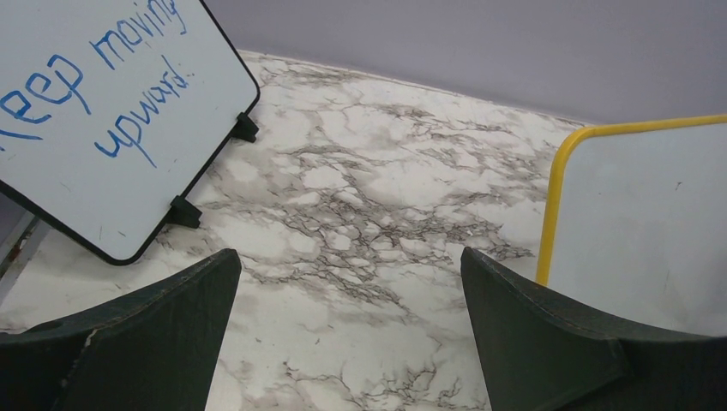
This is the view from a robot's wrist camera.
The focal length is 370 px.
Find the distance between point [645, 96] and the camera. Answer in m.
About 0.696 meters
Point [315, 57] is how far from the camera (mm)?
About 644 millimeters
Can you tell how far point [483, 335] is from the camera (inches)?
About 4.9 inches
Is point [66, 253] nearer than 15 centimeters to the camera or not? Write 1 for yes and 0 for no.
0
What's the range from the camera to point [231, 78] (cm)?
About 46.5 centimeters
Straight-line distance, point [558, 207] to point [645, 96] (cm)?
About 66.2 centimeters
